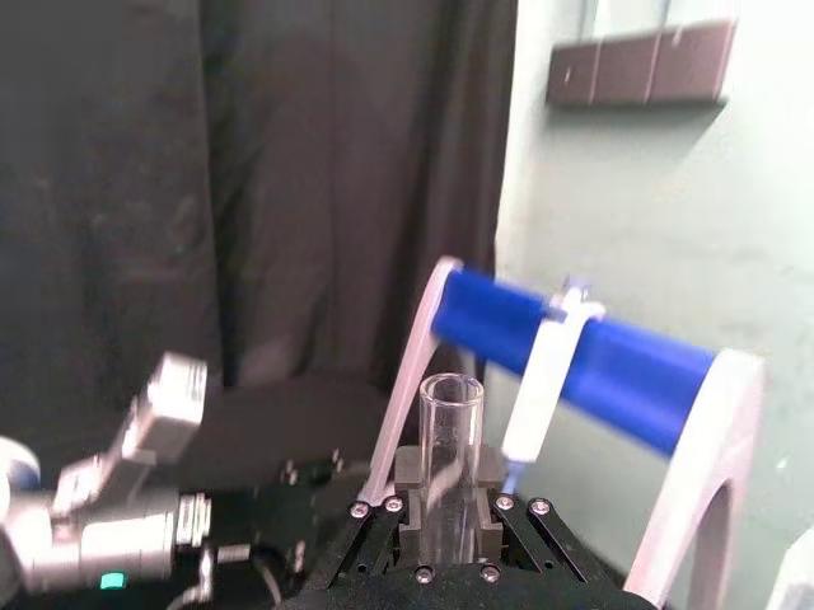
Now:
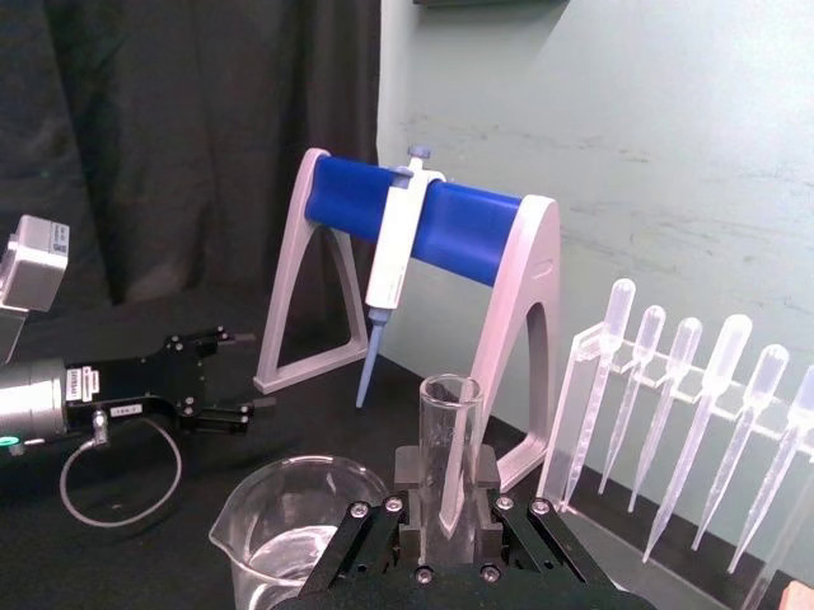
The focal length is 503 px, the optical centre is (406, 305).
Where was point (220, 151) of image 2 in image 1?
[342, 243]
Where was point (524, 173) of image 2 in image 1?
[666, 283]
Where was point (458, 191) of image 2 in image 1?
[622, 333]
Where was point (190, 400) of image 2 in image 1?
[300, 548]
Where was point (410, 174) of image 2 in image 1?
[566, 311]
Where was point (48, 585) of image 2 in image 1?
out of view
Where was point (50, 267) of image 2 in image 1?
[186, 422]
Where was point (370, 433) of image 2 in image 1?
hidden
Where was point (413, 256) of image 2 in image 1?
[562, 397]
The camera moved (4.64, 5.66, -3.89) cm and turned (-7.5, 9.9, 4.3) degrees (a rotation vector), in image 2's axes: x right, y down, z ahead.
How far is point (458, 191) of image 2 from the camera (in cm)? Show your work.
In image 1: (622, 333)
Lens distortion: small
Without the rotation = (622, 333) rotated by (7.5, -9.9, -4.3) degrees = (525, 255)
Parallax in x = 525 - 458 = 67 px
Pixels from centre = 525 - 406 = 119 px
Depth = (focal length * move right - pixels from centre * move ahead) / parallax = (503 * 4.64 - 119 * (-3.89)) / 67 = (2333.92 - (-462.91)) / 67 = 2796.83 / 67 = 41.7 cm
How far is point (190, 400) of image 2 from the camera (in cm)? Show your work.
In image 1: (300, 548)
Lens distortion: small
Without the rotation = (300, 548) rotated by (7.5, -9.9, -4.3) degrees = (230, 491)
Parallax in y = 491 - 400 = 91 px
Pixels from centre = 491 - 305 = 186 px
Depth = (focal length * move down - pixels from centre * move ahead) / parallax = (503 * 5.66 - 186 * (-3.89)) / 91 = (2846.98 - (-723.54)) / 91 = 3570.52 / 91 = 39.2 cm
